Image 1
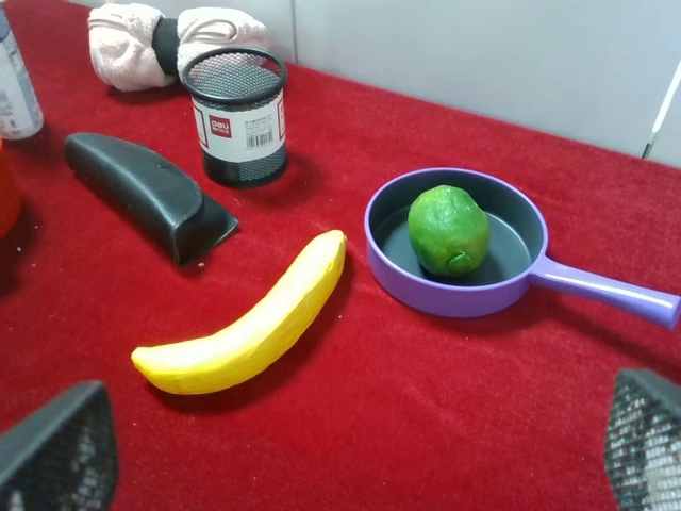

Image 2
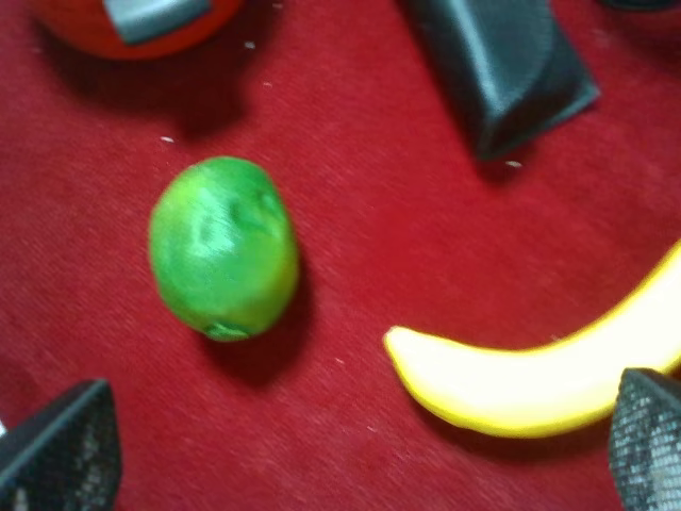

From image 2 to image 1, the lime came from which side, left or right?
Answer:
left
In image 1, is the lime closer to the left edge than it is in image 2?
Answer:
no
